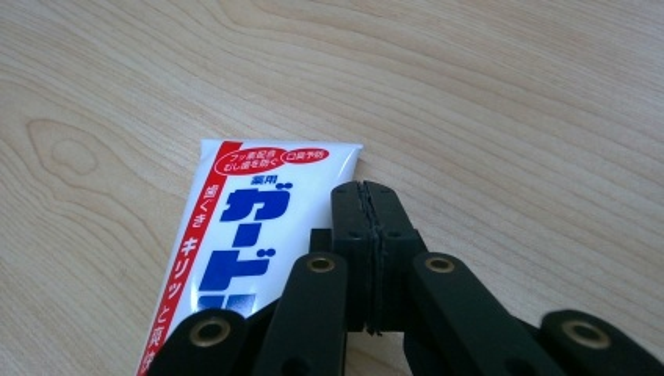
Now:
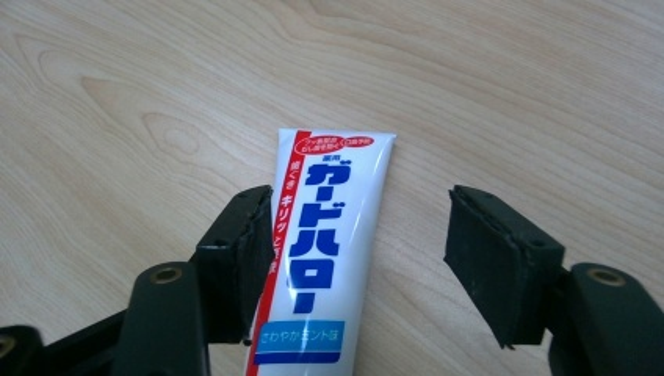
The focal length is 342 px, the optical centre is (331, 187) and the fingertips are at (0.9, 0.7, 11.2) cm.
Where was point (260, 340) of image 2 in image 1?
out of view
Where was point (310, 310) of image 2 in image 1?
out of view
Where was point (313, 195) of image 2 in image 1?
[230, 237]
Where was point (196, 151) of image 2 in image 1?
[93, 170]
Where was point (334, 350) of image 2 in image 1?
out of view
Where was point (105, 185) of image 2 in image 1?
out of view
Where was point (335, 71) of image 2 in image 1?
[288, 64]
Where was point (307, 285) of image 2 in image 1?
out of view
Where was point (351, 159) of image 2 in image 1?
[293, 180]
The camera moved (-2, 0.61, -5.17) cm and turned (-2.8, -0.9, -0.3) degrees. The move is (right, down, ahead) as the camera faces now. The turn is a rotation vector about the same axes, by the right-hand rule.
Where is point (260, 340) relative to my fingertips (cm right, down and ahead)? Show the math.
In image 1: out of view, so can't triangulate
Estimated depth ≈ 12.4 cm
Right of the camera = (x - centre x) × depth / focal length = (260 - 331) × 12.4 / 342 = -2.6 cm
Down from the camera = (y - centre y) × depth / focal length = (340 - 187) × 12.4 / 342 = 5.5 cm
Offset = (right, down, depth) - fingertips = (-2.6, 5.5, 12.4) - (0.9, 0.7, 11.2) = (-3.5, 4.8, 1.2) cm
Would closing now pinch that exact spot? no
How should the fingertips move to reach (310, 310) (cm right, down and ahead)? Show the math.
In image 1: out of view, so can't triangulate
Estimated depth ≈ 12.7 cm
Right of the camera = (x - centre x) × depth / focal length = (310 - 331) × 12.7 / 342 = -0.8 cm
Down from the camera = (y - centre y) × depth / focal length = (310 - 187) × 12.7 / 342 = 4.6 cm
Offset = (right, down, depth) - fingertips = (-0.8, 4.6, 12.7) - (0.9, 0.7, 11.2) = (-1.7, 3.9, 1.5) cm
Would closing now pinch that exact spot? no
